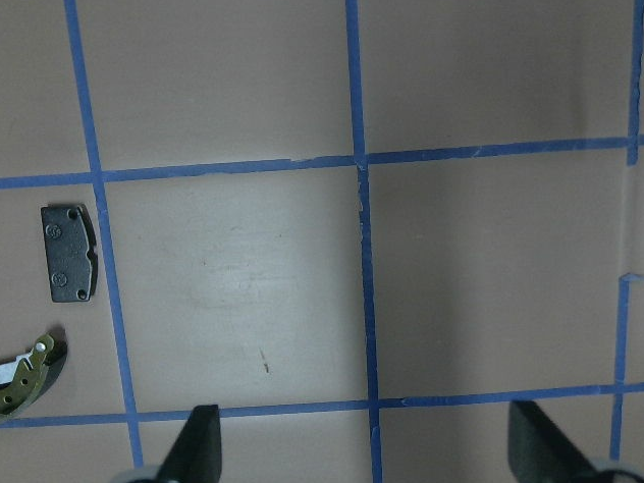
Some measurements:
Please give distance of the point at (358, 15) from the point at (489, 64). [inches]
=> 4.8 in
the depth at the point at (393, 196)? [inches]
=> 17.0 in
Judging from the image, how far is the point at (393, 196) from the point at (580, 57)? [inches]
=> 7.8 in
need distance the point at (198, 307) to the point at (87, 287)
[inches]
=> 4.0 in
What's the depth to the point at (358, 15)? [inches]
=> 15.9 in
What's the camera's distance to the point at (198, 307)? [inches]
=> 17.8 in
